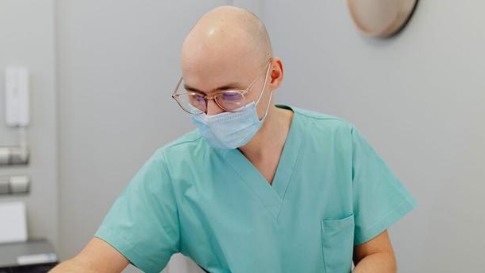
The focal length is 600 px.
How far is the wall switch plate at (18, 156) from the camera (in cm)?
241.8
